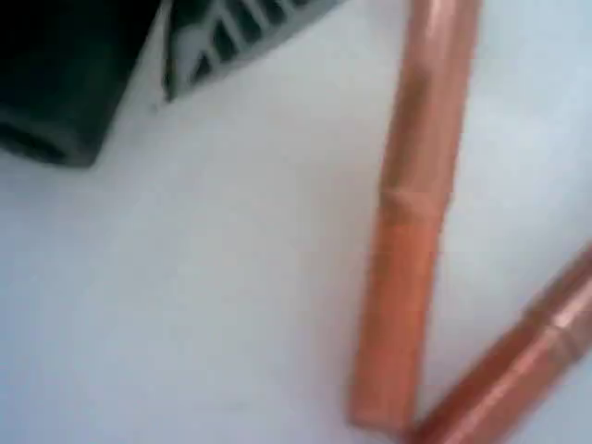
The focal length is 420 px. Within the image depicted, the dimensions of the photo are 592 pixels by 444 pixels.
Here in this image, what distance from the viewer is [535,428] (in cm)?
13.7

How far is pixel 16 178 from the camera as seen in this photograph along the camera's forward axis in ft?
0.458

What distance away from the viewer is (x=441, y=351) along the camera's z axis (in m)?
0.137

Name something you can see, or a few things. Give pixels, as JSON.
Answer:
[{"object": "black sleeve", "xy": [55, 83]}]
